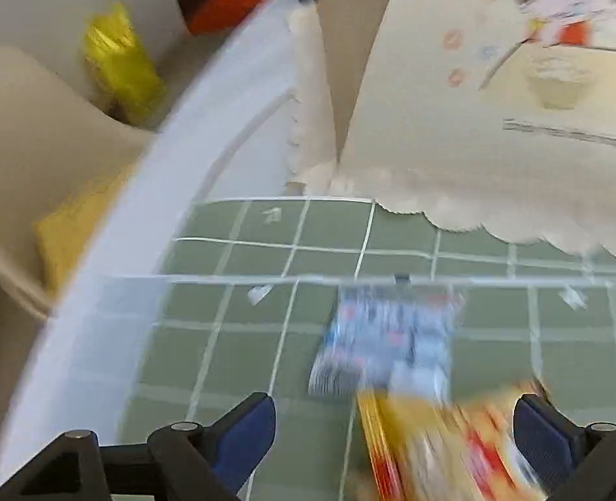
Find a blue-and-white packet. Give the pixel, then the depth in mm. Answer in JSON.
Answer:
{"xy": [386, 342], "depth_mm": 257}

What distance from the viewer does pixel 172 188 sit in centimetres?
40.4

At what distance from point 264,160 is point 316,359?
0.627 feet

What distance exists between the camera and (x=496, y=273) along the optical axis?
0.269m

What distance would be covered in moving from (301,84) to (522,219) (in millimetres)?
268

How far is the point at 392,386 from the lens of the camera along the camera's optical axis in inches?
9.48

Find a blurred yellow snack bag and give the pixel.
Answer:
(444, 460)

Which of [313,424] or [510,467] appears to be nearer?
[510,467]

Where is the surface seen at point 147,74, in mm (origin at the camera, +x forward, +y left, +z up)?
(1900, 698, 739)

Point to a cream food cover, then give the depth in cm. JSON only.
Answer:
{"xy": [582, 73], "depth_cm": 24.8}

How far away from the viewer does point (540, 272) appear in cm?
26.1

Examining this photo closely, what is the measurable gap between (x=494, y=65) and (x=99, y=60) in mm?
1850

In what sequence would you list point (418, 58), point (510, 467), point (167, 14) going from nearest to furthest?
point (510, 467)
point (418, 58)
point (167, 14)

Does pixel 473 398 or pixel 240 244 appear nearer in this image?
pixel 473 398

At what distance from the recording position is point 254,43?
1.867 feet

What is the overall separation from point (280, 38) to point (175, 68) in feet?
6.108

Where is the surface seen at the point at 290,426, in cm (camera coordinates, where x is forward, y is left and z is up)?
(24.2, 1.1, -9.0)

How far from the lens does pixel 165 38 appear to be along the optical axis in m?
2.336

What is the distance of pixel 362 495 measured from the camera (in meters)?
0.205

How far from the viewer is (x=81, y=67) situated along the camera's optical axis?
1.794 m
